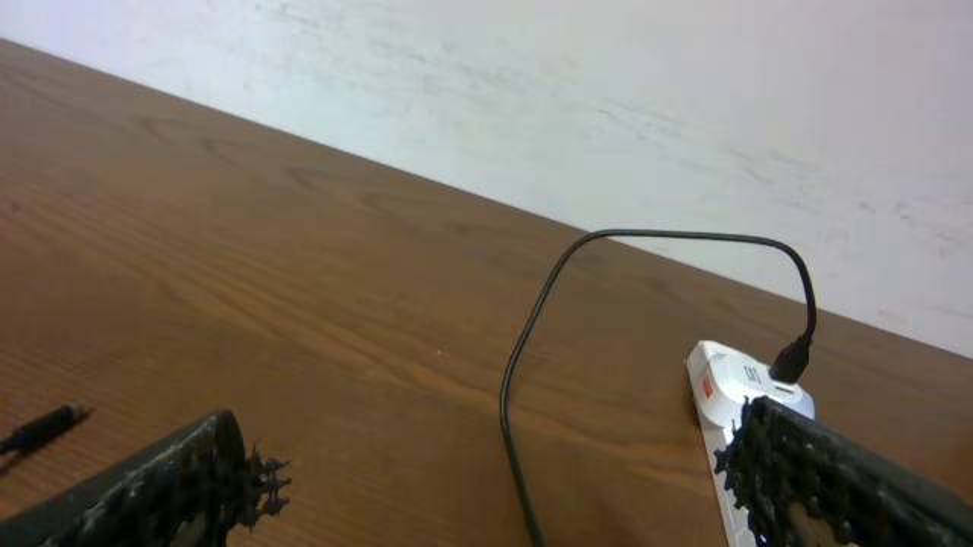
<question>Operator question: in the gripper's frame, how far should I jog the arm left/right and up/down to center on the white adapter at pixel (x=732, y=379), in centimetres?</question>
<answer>Right by 16.6 cm and down by 13.1 cm.</answer>
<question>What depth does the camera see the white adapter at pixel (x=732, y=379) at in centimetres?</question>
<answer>32.8 cm.</answer>
